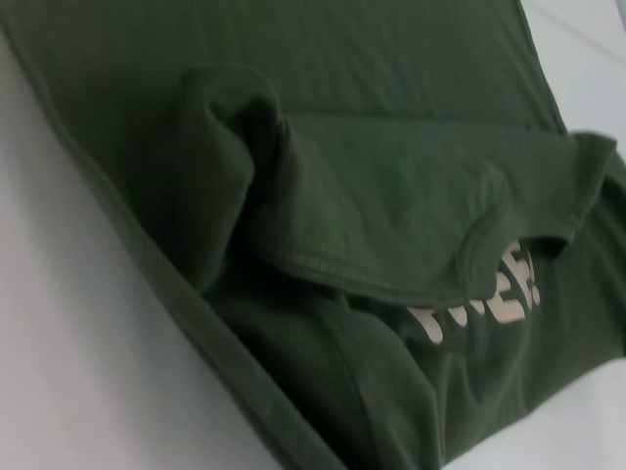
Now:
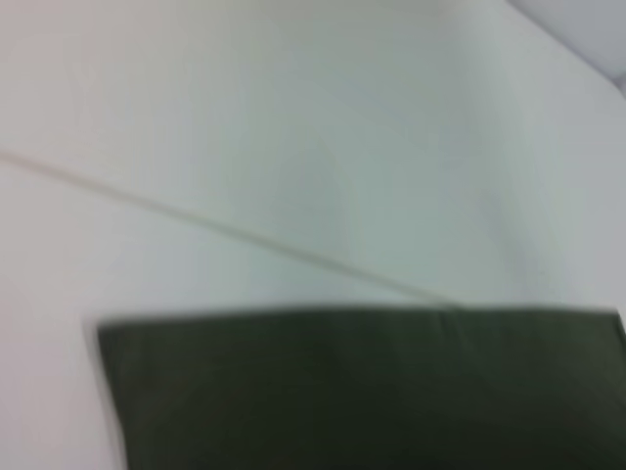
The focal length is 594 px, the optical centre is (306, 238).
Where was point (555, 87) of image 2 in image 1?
out of view
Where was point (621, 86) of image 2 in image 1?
out of view
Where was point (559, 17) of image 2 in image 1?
out of view
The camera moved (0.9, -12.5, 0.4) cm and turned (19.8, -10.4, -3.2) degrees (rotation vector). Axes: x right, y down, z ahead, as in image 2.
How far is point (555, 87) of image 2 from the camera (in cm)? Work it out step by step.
Match in image 1: out of view, so can't triangulate
Depth by eye ≈ 86.2 cm
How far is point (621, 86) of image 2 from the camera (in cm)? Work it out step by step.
Match in image 1: out of view, so can't triangulate
Depth by eye ≈ 107.4 cm
